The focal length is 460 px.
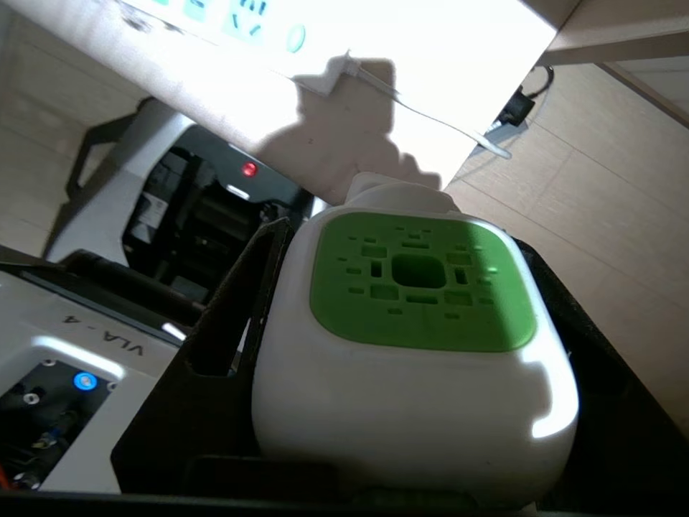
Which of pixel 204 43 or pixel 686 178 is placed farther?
pixel 686 178

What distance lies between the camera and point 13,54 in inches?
40.73

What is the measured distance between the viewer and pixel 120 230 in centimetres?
93.3

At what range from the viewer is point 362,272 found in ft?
0.27

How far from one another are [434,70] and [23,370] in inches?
14.07

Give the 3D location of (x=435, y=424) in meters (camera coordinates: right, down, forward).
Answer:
(0.013, 0.023, 0.064)

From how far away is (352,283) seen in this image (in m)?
0.08

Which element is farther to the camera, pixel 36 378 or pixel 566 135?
pixel 566 135

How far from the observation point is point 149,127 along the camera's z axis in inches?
33.70

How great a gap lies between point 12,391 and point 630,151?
1277 millimetres

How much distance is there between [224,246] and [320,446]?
3.167ft

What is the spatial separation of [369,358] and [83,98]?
123.2 cm

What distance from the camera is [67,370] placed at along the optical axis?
378 millimetres

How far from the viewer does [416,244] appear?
9.0cm

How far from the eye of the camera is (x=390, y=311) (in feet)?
0.25

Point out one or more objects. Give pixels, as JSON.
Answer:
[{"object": "power strip", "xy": [230, 18]}]

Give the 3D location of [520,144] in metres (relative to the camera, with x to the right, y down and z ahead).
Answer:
(0.431, -0.279, 1.122)

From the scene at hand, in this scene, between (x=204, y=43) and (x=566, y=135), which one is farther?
(x=566, y=135)
